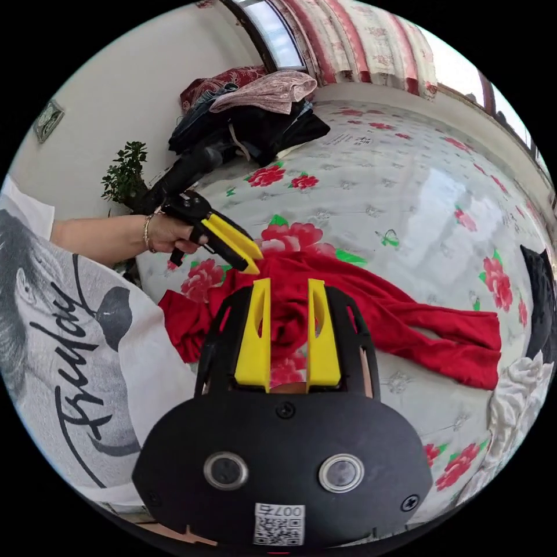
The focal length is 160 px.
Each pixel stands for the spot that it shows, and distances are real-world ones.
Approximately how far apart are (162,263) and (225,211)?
0.393 m

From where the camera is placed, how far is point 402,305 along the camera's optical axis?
29.7cm

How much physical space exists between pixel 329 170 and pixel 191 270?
72.7 cm

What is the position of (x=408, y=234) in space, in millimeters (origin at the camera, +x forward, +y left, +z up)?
(384, -393, 148)

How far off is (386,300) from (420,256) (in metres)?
0.192

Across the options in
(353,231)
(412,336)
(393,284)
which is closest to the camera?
(412,336)

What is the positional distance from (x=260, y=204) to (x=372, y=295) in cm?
53.5

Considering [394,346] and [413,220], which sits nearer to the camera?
[394,346]

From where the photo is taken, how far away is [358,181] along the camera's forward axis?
53.1 centimetres

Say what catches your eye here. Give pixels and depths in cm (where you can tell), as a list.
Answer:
- potted plant [125,174]
- red long sleeve [406,325]: 29.1 cm

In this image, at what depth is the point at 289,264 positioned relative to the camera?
0.413 metres

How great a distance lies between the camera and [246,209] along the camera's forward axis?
62.9 centimetres

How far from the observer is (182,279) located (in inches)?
22.24

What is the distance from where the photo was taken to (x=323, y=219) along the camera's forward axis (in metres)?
0.491

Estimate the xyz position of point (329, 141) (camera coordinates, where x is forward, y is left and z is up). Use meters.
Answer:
(0.760, -0.327, 0.892)

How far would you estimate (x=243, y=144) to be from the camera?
2.410ft

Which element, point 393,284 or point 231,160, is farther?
point 231,160

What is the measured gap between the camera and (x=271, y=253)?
1.579 feet
